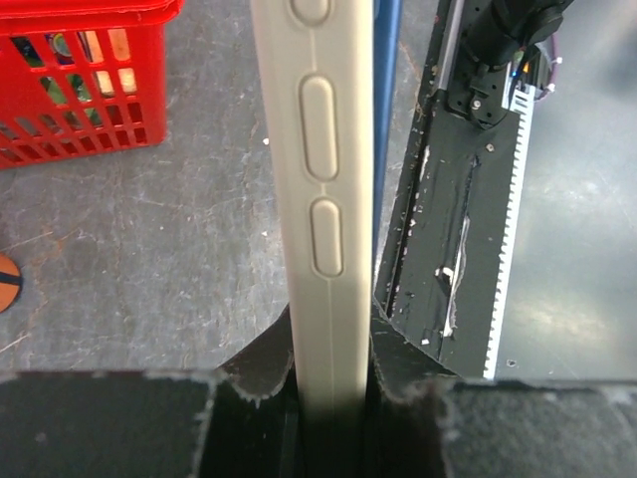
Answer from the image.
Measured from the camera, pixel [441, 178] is 19 in away.
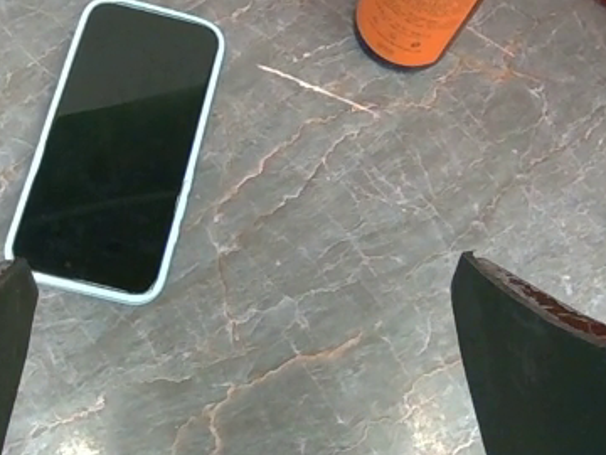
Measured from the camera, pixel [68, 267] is 13 in away.
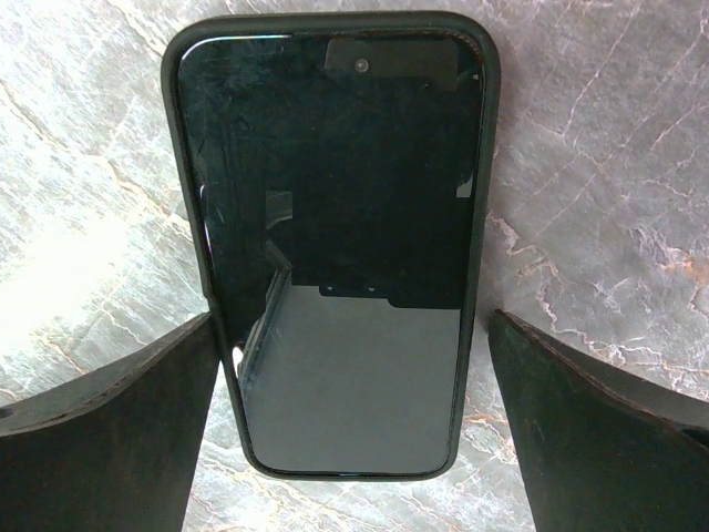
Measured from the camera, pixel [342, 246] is 5 in away.
